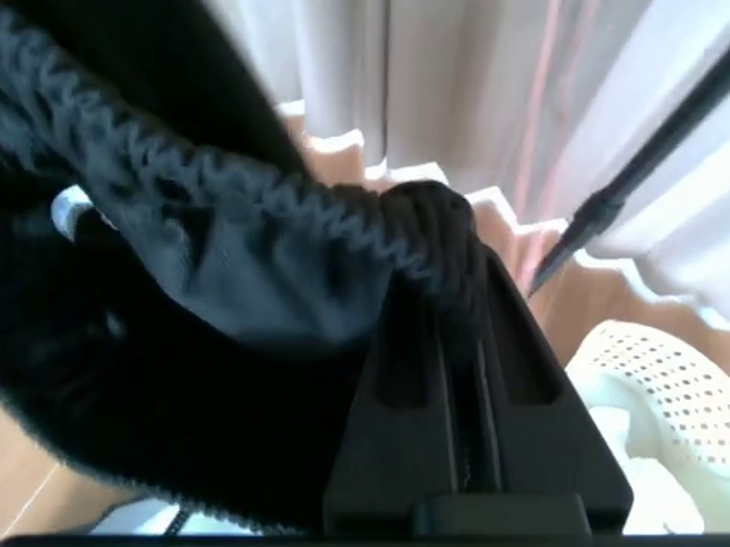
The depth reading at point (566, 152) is 98.0 centimetres.
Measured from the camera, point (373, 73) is 103.6 centimetres away.
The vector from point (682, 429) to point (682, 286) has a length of 37.0 centimetres.
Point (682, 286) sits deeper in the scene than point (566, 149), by 23.8 centimetres.
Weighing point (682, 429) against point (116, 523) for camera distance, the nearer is point (116, 523).
